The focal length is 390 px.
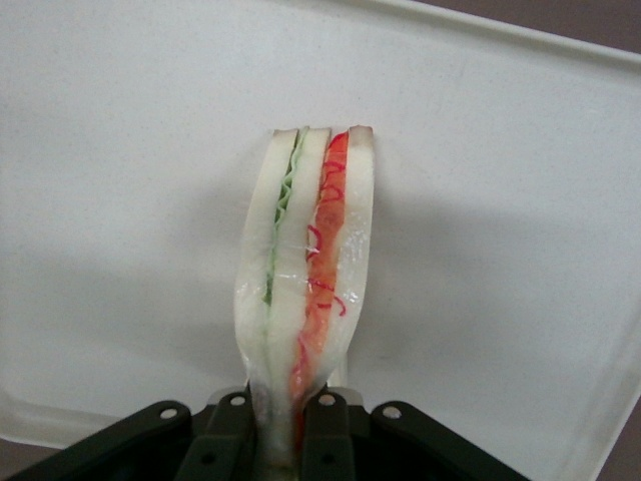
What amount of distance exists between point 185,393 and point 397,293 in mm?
138

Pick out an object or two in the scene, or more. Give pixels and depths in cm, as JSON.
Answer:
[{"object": "tray", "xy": [119, 200], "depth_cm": 19.6}, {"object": "sandwich", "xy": [304, 272], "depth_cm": 13.4}]

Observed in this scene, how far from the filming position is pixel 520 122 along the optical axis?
18.3 centimetres

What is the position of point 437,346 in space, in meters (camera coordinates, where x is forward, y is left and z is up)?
(0.218, -0.064, -0.057)

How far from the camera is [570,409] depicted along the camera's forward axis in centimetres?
23.1

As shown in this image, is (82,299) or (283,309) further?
(82,299)

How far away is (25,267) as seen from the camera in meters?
0.206

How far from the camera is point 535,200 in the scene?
0.194m

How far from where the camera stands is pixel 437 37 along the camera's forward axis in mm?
173

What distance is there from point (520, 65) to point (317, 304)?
14.5 cm

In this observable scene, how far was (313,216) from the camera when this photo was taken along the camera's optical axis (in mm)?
147

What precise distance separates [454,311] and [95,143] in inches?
7.98

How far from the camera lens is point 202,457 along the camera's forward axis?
0.284ft

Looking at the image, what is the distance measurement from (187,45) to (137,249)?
10.3cm

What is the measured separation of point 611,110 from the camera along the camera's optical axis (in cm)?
18.1

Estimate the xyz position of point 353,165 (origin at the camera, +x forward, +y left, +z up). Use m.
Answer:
(0.166, -0.013, 0.034)

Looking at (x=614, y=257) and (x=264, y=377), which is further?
(x=614, y=257)

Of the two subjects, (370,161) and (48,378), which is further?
(48,378)
